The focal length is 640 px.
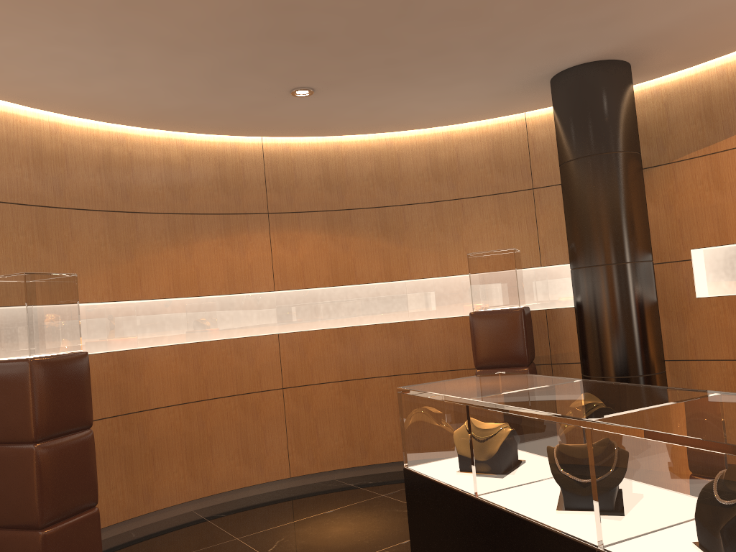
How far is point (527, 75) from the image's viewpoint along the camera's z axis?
16.4 ft

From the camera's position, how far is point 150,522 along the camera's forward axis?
5283 millimetres

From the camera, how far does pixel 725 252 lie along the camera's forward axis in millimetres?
5101

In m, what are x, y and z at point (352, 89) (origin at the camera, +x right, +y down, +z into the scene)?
(-0.12, -1.45, 4.95)

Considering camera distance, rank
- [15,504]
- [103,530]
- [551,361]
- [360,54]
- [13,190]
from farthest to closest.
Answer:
[551,361] > [103,530] > [13,190] > [360,54] > [15,504]

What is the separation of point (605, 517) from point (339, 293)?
4.53 m

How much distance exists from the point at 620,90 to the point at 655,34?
50 centimetres

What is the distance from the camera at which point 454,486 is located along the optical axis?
258 cm

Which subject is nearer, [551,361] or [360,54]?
[360,54]

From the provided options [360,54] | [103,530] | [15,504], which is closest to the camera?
[15,504]

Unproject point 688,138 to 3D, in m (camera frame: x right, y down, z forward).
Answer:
(2.66, -1.14, 5.28)

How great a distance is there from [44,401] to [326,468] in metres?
3.00

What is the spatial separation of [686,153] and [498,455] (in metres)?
4.07

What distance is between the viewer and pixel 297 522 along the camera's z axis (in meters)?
4.96

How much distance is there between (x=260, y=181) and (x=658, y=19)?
3575mm

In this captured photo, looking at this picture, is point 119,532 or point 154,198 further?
point 154,198

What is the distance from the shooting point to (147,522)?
527 cm

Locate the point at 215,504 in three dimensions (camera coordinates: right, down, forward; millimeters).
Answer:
(-1347, 2029, 5649)

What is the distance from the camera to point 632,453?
67.4 inches

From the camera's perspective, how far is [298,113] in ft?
17.7

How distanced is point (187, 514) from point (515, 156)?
4.40 metres

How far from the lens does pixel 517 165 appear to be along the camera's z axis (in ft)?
20.1

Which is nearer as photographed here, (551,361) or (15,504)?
(15,504)
